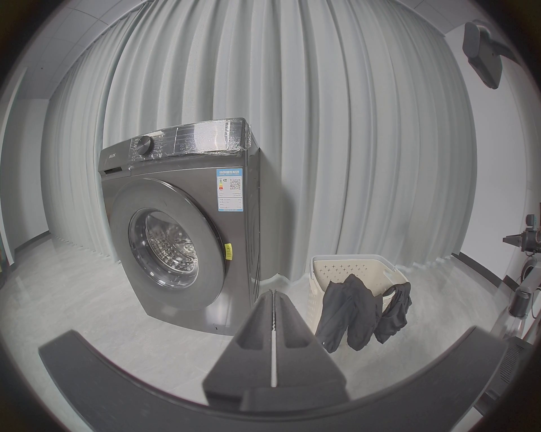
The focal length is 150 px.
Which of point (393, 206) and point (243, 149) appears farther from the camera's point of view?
point (393, 206)

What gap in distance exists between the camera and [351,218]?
0.85 metres

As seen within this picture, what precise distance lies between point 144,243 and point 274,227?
2.179 ft

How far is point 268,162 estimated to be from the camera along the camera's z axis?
2.416 feet

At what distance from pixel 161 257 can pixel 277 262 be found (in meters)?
0.69

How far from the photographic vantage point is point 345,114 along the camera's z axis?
632mm

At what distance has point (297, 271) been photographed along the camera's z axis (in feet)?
3.08

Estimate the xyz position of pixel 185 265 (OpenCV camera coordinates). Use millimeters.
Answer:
(-342, 204, 527)

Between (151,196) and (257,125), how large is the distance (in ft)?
2.04

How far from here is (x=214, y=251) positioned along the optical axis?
364 millimetres

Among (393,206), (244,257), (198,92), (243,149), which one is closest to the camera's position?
(243,149)

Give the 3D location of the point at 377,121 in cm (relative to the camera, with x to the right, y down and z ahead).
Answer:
(67.9, -59.5, 69.3)

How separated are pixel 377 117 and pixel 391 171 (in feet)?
1.18

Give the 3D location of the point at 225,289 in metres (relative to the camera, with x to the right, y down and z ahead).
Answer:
(-0.152, 0.250, 0.455)

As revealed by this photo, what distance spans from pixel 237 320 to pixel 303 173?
0.75 meters

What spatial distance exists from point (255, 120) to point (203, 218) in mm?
654

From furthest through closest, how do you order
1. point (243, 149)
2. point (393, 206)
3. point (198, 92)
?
point (393, 206), point (198, 92), point (243, 149)

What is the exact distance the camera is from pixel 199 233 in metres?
0.36

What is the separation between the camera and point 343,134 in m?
0.67

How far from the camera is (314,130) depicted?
0.72 meters

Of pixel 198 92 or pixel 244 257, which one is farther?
pixel 198 92

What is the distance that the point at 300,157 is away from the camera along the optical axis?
0.72 metres

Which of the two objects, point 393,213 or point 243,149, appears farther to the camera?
point 393,213
